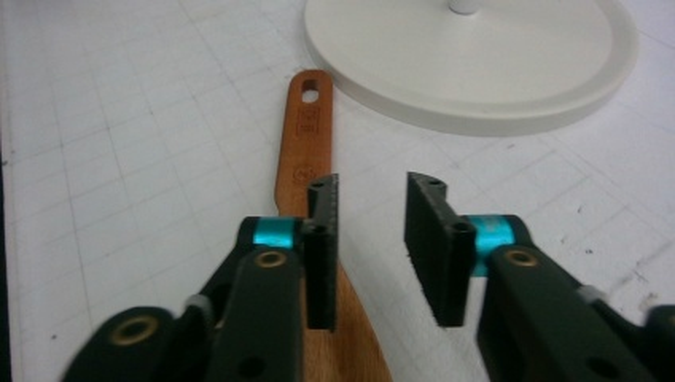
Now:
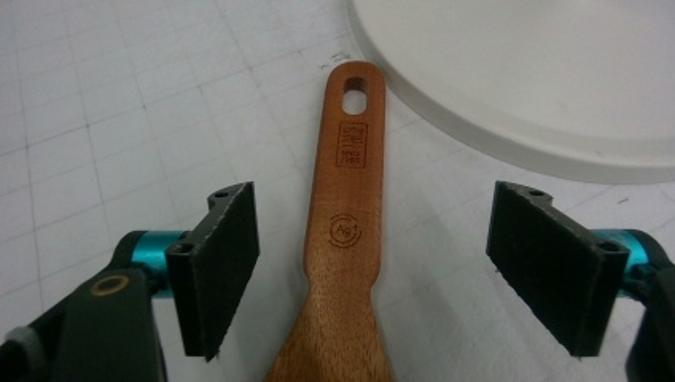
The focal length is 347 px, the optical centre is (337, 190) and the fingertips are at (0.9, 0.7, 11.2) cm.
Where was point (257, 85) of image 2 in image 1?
[237, 92]
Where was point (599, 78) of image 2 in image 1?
[487, 66]
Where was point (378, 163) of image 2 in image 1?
[327, 131]
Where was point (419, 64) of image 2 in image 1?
[356, 67]
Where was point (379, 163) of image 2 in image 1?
[328, 131]
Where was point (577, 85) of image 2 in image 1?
[471, 71]
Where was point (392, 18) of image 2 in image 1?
[336, 39]
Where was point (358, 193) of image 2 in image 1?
[313, 150]
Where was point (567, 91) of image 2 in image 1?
[464, 75]
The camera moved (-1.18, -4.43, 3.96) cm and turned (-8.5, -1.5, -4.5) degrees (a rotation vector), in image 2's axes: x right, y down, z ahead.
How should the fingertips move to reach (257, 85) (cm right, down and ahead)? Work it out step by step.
Same point in image 1: (237, 92)
Lens distortion: small
Without the rotation = (237, 92) rotated by (8.5, 1.5, 4.5) degrees = (252, 27)
Disparity in y = 27 - 85 = -58 px
Pixels from centre = 27 - 190 = -163 px
Depth = (focal length * move down - pixels from centre * move ahead) / disparity = (347 * (-4.43) - (-163) * 3.96) / (-58) = (-1537.21 - (-645.48)) / (-58) = -891.73 / (-58) = 15.4 cm
Right of the camera = (x - centre x) * depth / focal length = (257 - 337) * 15.4 / 347 = -3.6 cm
Down from the camera = (y - centre y) * depth / focal length = (85 - 190) * 15.4 / 347 = -4.7 cm
Offset = (right, down, depth) - fingertips = (-3.6, -4.7, 15.4) - (0.9, 0.7, 11.2) = (-4.5, -5.4, 4.2) cm
Between the fingers? no
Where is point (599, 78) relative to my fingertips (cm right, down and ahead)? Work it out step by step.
Same point in image 1: (487, 66)
Lens distortion: small
Without the rotation = (487, 66) rotated by (8.5, 1.5, 4.5) degrees = (520, 16)
Disparity in x = 520 - 599 = -79 px
Pixels from centre = 520 - 337 = 183 px
Depth = (focal length * move right - pixels from centre * move ahead) / disparity = (347 * (-1.18) - 183 * 3.96) / (-79) = (-409.46 - 724.68) / (-79) = -1134.14 / (-79) = 14.4 cm
Right of the camera = (x - centre x) * depth / focal length = (599 - 337) * 14.4 / 347 = 10.9 cm
Down from the camera = (y - centre y) * depth / focal length = (78 - 190) * 14.4 / 347 = -4.6 cm
Offset = (right, down, depth) - fingertips = (10.9, -4.6, 14.4) - (0.9, 0.7, 11.2) = (10.0, -5.3, 3.2) cm
Between the fingers? no
